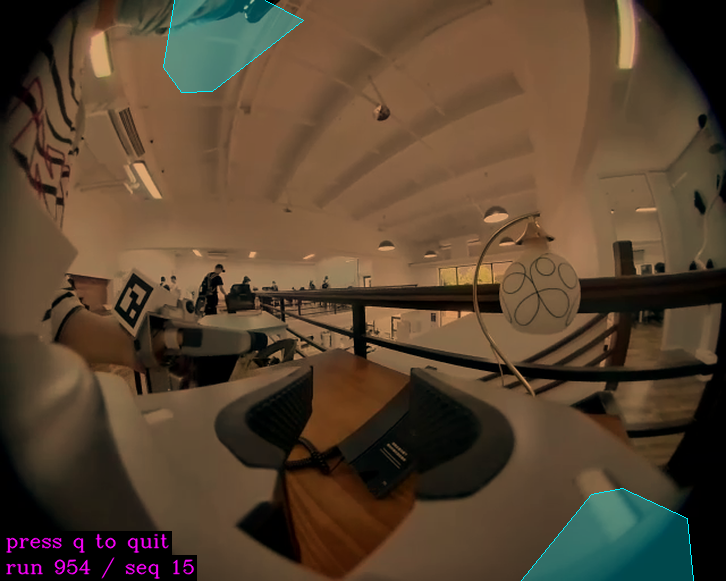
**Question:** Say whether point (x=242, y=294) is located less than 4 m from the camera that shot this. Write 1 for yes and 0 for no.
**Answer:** 1

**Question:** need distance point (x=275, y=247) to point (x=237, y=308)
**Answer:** 2.49 m

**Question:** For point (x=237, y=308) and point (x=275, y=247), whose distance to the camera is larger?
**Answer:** point (x=275, y=247)

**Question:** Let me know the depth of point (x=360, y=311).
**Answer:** 0.86 m

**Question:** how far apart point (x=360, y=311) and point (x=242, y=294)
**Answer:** 2.57 m

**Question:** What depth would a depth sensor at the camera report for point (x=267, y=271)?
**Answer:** 4.94 m

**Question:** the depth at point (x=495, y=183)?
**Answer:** 3.25 m

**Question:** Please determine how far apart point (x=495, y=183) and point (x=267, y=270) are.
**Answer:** 6.78 m

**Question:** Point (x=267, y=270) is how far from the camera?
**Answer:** 4.94 m

